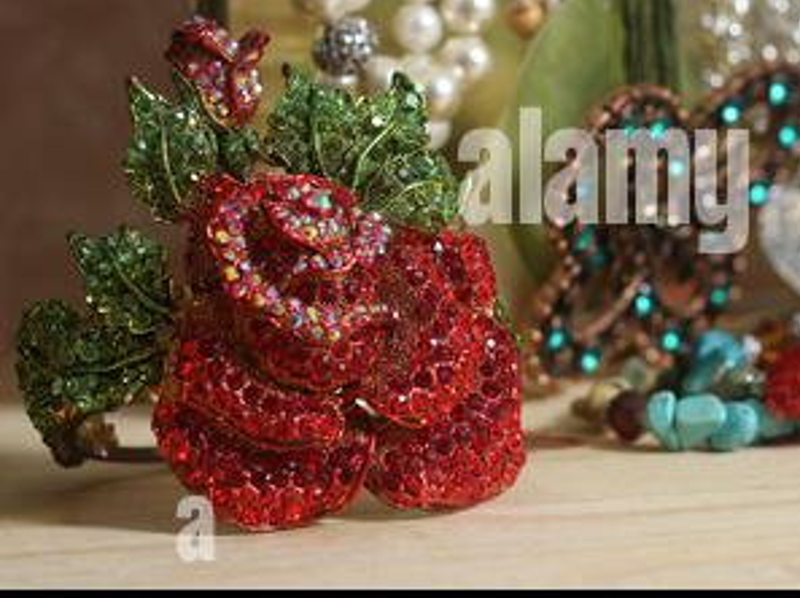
What's the grasp width for the red rhinestone rose at (335,359)? In mm, please. Tell me briefly.
43 millimetres wide.
Do you think the red flower petal at (259,472) or the butterfly brooch at (663,241) is bigger in real life? Tell me briefly.
Probably the butterfly brooch.
How far does the red rhinestone rose at (335,359) lie from the point of view of this shot? In mm, please. Tell me briefly.
Approximately 334 millimetres.
